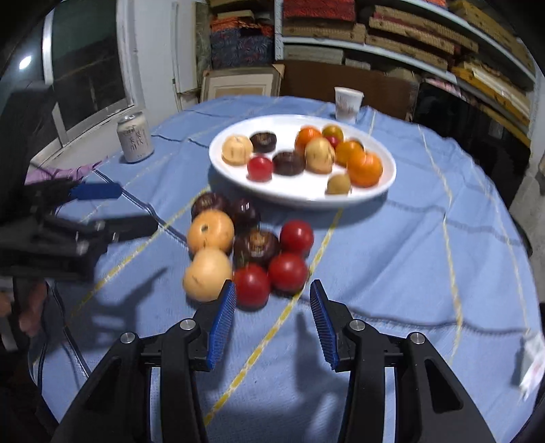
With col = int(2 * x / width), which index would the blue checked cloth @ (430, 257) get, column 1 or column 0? Column 1.
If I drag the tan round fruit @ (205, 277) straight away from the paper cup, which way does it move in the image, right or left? Left.
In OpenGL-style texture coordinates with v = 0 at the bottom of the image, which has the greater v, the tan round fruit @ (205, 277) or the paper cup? The paper cup.
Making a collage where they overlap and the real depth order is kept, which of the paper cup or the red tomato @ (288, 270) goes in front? The red tomato.
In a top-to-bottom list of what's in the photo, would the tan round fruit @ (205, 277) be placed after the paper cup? Yes.
